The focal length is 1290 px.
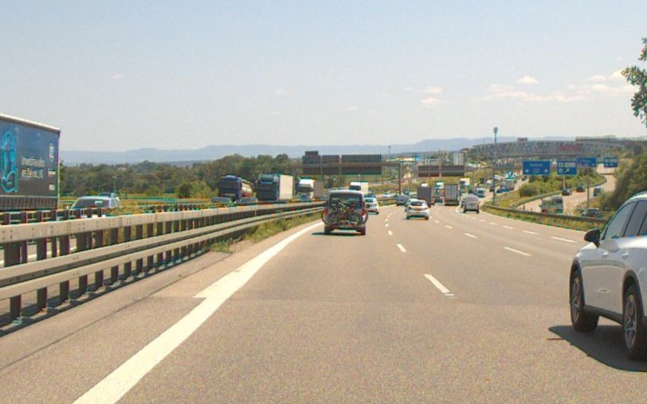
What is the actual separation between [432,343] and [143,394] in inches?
175

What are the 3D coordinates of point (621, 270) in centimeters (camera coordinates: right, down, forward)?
(313, 69, 1347)

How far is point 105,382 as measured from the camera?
10604 mm

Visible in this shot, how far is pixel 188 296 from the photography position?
63.3 feet

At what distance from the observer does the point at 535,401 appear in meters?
9.81

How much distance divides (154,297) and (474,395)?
9.90m

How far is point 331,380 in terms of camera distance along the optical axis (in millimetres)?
10803

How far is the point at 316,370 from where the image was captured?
1149 cm

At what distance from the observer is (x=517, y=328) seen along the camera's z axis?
15327 mm

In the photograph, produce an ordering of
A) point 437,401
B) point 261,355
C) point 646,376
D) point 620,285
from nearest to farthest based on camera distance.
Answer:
point 437,401 < point 646,376 < point 261,355 < point 620,285

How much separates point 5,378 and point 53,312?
603 centimetres

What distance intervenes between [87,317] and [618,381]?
295 inches

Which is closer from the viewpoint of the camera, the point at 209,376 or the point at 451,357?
the point at 209,376

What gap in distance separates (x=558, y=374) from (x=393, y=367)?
148 centimetres

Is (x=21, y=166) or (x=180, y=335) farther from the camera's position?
(x=21, y=166)

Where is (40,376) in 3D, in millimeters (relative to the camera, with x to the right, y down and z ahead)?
(-2381, 1403, 10895)

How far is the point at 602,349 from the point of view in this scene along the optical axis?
527 inches

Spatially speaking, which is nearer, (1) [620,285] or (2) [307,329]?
(1) [620,285]

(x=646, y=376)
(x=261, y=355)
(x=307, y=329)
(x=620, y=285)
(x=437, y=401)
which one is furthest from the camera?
(x=307, y=329)

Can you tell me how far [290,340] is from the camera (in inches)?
543

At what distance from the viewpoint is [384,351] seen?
510 inches

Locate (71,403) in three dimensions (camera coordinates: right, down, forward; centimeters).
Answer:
(-184, 141, 946)

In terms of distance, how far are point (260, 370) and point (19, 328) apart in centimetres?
436
